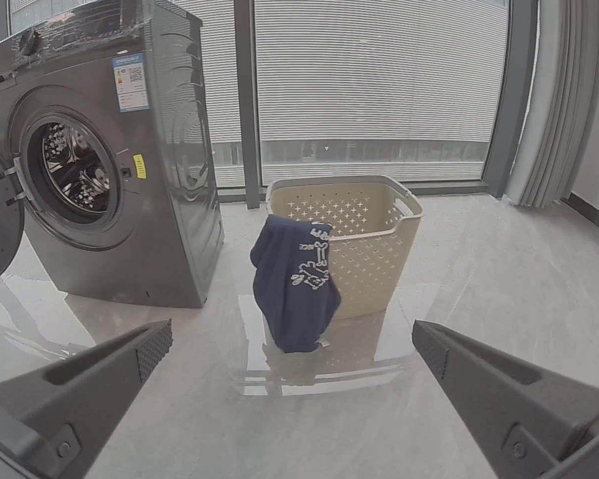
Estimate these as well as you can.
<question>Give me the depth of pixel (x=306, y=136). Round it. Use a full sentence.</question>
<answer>Seen from the camera, pixel (x=306, y=136) lies at a depth of 124 centimeters.</answer>
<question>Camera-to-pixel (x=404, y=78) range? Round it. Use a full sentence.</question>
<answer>Pixel (x=404, y=78) sits 109 centimeters from the camera.</answer>
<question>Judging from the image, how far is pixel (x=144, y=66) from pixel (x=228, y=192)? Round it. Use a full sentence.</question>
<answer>The direct distance between pixel (x=144, y=66) and pixel (x=228, y=192) works out to 98 centimeters.</answer>
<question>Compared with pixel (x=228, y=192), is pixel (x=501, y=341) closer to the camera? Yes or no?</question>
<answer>Yes</answer>
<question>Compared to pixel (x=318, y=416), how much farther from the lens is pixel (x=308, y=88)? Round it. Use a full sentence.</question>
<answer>The front-to-back separation from pixel (x=318, y=416) back to pixel (x=308, y=88) is 55 centimeters.</answer>
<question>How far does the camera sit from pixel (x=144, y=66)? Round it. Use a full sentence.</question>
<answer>Pixel (x=144, y=66) sits 36 centimeters from the camera.</answer>
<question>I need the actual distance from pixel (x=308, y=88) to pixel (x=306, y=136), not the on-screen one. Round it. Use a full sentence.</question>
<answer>distance from pixel (x=308, y=88) to pixel (x=306, y=136) is roughly 25 centimeters</answer>
